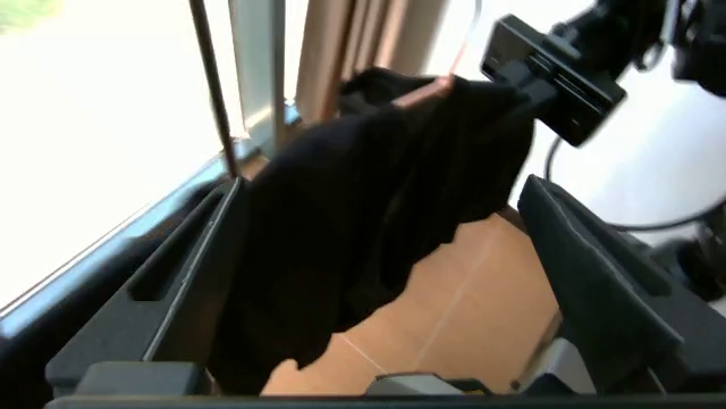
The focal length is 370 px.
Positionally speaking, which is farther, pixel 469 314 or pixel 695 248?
pixel 469 314

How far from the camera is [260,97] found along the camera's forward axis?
4.083ft

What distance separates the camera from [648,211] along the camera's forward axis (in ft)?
3.720

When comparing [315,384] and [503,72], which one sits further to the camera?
[315,384]

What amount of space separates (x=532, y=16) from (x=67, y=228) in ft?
5.133

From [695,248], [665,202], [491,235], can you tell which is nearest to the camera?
[695,248]

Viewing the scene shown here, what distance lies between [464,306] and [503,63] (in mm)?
1158

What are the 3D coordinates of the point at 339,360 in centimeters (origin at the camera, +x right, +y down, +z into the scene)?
(-6.3, 50.3, 116.7)

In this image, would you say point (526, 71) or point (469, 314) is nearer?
point (526, 71)

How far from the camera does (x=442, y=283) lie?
1.364 m

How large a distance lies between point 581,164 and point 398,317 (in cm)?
78.9

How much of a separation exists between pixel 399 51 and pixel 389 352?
3.474 ft

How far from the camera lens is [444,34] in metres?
1.218

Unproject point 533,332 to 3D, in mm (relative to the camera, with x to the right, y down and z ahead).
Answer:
(634, 468, 1319)

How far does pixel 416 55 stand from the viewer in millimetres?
1326

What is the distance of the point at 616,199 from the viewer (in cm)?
117.7

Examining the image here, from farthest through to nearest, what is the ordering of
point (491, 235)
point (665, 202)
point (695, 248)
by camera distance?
point (491, 235)
point (665, 202)
point (695, 248)

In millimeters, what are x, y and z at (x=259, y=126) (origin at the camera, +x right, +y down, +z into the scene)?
(-378, -290, 1383)

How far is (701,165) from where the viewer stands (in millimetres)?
964

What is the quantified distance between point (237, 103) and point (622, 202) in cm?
136.3

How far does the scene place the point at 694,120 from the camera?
0.919 metres

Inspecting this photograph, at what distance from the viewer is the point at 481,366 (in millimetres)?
1231

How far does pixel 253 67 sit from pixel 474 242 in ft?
3.408
